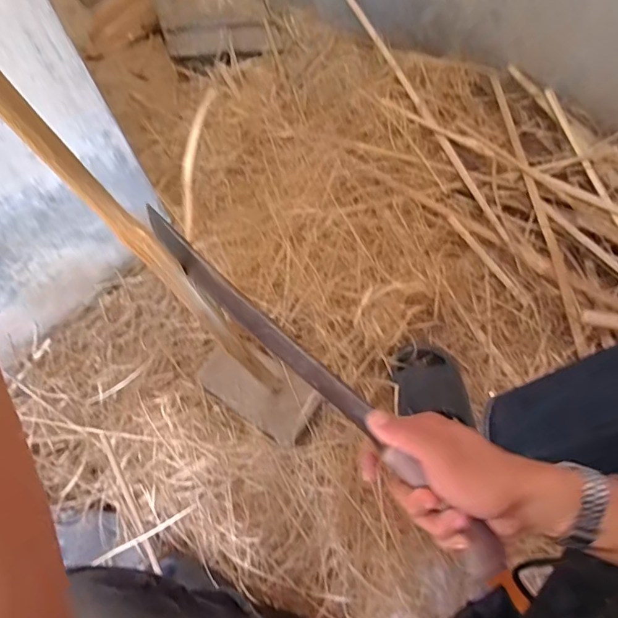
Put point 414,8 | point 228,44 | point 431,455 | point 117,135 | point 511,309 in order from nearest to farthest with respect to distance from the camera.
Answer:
1. point 431,455
2. point 117,135
3. point 511,309
4. point 414,8
5. point 228,44

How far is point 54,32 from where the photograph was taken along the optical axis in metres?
0.602

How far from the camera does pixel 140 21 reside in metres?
1.302

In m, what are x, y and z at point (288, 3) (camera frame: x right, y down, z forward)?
(-0.053, -0.811, 1.286)

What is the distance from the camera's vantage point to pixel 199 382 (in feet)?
2.790

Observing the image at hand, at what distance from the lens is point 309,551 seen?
2.502 feet

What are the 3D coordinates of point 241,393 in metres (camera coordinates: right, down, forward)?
(-0.116, 0.145, 0.829)

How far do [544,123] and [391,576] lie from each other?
35.98 inches

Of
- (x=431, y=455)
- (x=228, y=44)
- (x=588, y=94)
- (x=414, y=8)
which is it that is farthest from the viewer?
(x=228, y=44)

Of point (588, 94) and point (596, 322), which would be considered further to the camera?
point (588, 94)

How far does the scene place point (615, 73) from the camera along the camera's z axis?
2.945ft

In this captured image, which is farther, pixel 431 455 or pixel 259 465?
pixel 259 465

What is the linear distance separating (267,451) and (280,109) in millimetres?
744

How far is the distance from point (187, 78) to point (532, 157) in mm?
832

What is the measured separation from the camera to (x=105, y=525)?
0.800 m

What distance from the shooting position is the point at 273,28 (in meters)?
1.250

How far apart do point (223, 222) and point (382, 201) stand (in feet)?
1.071

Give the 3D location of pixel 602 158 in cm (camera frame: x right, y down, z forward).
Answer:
(56.7, -29.1, 93.7)

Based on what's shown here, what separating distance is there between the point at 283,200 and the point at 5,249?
500 mm

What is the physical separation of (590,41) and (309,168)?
22.27 inches

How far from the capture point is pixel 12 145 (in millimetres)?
641

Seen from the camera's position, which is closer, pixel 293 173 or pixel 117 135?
pixel 117 135

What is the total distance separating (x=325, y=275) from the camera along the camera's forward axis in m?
0.910
